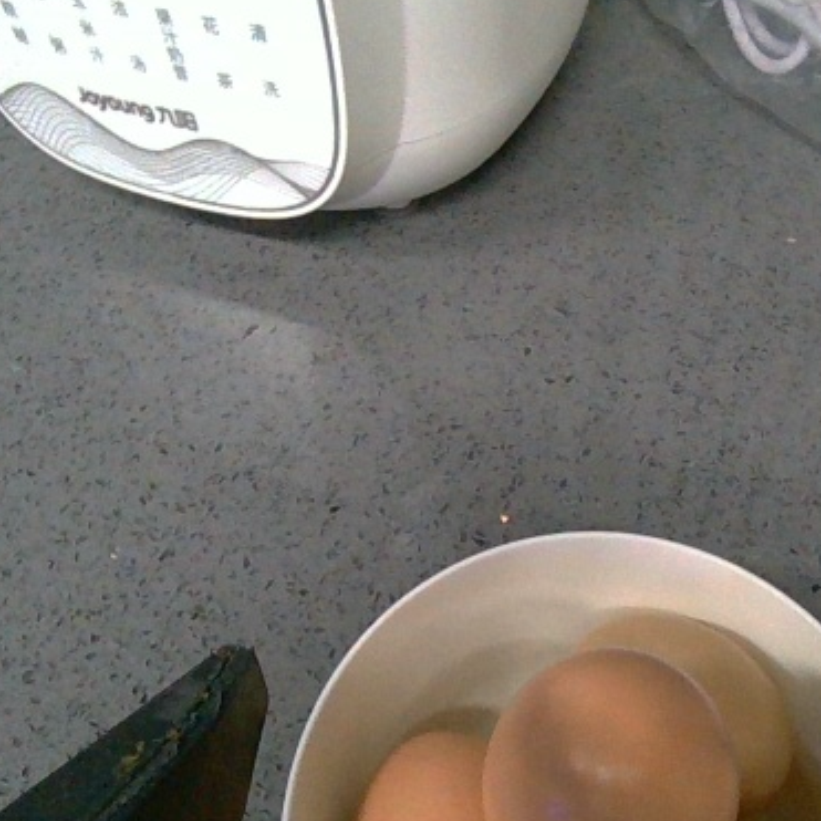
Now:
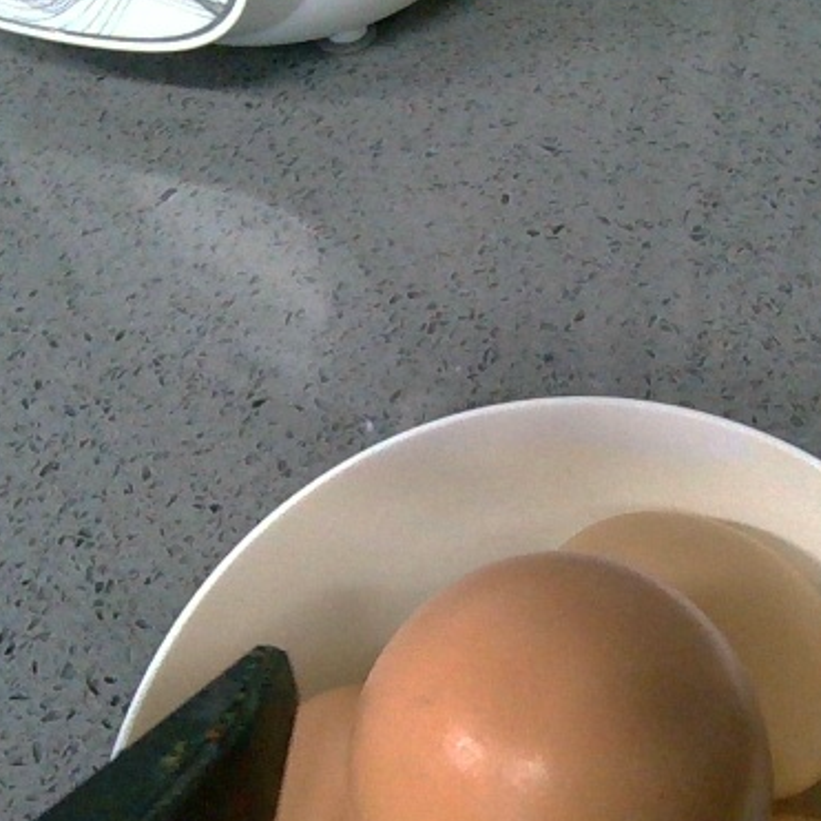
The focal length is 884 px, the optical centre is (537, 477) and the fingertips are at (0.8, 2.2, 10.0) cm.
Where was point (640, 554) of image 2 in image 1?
[655, 646]
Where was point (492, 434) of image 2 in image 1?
[543, 558]
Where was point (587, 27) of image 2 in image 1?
[590, 209]
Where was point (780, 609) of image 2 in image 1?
[743, 685]
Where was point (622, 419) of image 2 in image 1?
[633, 548]
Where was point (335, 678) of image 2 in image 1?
[412, 731]
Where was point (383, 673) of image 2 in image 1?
[512, 721]
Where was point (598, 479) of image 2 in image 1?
[614, 588]
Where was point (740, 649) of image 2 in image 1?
[721, 709]
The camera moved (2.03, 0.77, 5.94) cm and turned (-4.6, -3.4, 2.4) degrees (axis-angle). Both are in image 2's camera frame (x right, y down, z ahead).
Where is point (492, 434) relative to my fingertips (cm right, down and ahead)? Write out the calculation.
In image 1: (543, 558)
Lens distortion: small
With the camera's turn undone = (543, 558) rotated by (4.6, 3.4, -2.4) degrees = (597, 485)
Disparity in x = 597 - 492 = 105 px
Pixels from centre = 597 - 537 = 60 px
Depth = (focal length * move right - pixels from centre * move ahead) / disparity = (884 * 2.03 - 60 * 5.94) / 105 = (1794.52 - 356.4) / 105 = 1438.12 / 105 = 13.7 cm
Right of the camera = (x - centre x) * depth / focal length = (492 - 537) * 13.7 / 884 = -0.7 cm
Down from the camera = (y - centre y) * depth / focal length = (434 - 477) * 13.7 / 884 = -0.7 cm
From the fingertips = (right, down, depth) - fingertips = (-0.7, -0.7, 13.7) - (0.8, 2.2, 10.0) = (-1.5, -2.9, 3.7) cm
If I closed now, would that point be between the fingertips? no
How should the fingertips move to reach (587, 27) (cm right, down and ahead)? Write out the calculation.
In image 1: (590, 209)
Lens distortion: small
With the camera's turn undone = (590, 209) rotated by (4.6, 3.4, -2.4) degrees = (632, 125)
Disparity in y = 125 - 27 = 98 px
Pixels from centre = 125 - 477 = -352 px
Depth = (focal length * move down - pixels from centre * move ahead) / disparity = (884 * 0.77 - (-352) * 5.94) / 98 = (680.68 - (-2090.88)) / 98 = 2771.56 / 98 = 28.3 cm
Right of the camera = (x - centre x) * depth / focal length = (587 - 537) * 28.3 / 884 = 1.6 cm
Down from the camera = (y - centre y) * depth / focal length = (27 - 477) * 28.3 / 884 = -14.4 cm
From the fingertips = (right, down, depth) - fingertips = (1.6, -14.4, 28.3) - (0.8, 2.2, 10.0) = (0.8, -16.6, 18.3) cm
If I closed now, would that point be between the fingertips? no
